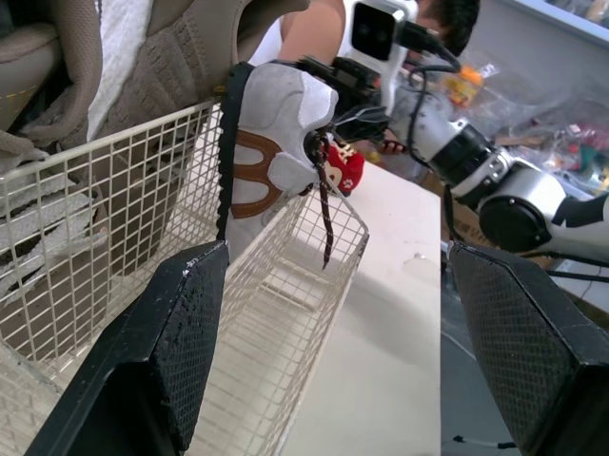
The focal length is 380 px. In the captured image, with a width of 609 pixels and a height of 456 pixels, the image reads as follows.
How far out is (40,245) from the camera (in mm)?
179

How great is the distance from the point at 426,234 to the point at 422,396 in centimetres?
31.6

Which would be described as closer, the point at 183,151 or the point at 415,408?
the point at 183,151

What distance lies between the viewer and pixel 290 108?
0.723 ft

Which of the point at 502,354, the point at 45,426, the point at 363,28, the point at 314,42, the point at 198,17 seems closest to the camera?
the point at 45,426

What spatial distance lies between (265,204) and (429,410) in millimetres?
257

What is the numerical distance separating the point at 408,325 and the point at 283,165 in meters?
0.282

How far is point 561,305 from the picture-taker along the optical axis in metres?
0.066

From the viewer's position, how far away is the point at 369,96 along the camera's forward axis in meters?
0.320

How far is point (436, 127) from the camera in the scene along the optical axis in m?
0.375

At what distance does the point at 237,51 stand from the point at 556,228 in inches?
12.44

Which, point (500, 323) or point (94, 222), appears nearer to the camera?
point (500, 323)

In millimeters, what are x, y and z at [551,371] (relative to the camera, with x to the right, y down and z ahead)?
(40, 24, 62)

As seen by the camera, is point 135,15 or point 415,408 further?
point 415,408

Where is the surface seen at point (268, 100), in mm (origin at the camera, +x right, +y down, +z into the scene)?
(-23, -74, 220)

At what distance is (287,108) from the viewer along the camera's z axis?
220mm

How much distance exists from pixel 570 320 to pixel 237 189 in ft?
0.701

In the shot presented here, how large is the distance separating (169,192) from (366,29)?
20.2 cm

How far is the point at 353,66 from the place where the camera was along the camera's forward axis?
0.322 m

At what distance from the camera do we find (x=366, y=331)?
400 millimetres

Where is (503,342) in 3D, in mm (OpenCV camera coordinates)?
(39, 23, 75)

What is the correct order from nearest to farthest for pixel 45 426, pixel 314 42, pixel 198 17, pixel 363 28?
1. pixel 45 426
2. pixel 198 17
3. pixel 363 28
4. pixel 314 42

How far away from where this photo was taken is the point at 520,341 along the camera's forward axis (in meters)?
0.070
